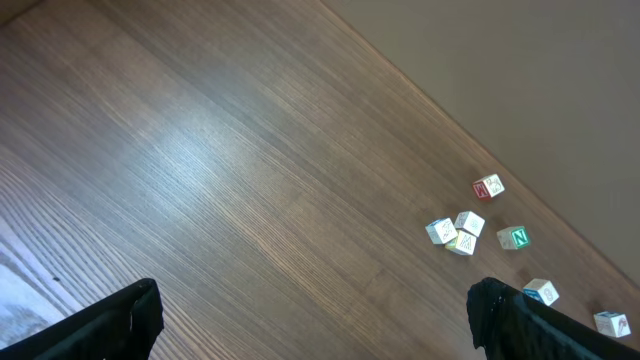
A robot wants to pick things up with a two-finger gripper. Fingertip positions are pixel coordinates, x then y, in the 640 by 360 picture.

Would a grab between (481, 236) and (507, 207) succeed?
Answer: No

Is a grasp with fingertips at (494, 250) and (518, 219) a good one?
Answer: Yes

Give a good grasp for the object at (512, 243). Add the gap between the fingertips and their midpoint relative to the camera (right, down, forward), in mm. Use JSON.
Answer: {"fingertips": [[498, 219], [520, 256]], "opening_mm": 70, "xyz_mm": [312, 95, 535]}

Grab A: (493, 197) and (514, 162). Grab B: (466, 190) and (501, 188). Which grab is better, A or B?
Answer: B

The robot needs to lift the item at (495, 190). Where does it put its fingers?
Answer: [[475, 167], [493, 210]]

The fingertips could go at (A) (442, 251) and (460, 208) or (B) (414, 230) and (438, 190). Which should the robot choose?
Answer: A

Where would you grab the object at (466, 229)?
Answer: [[440, 252], [464, 207]]

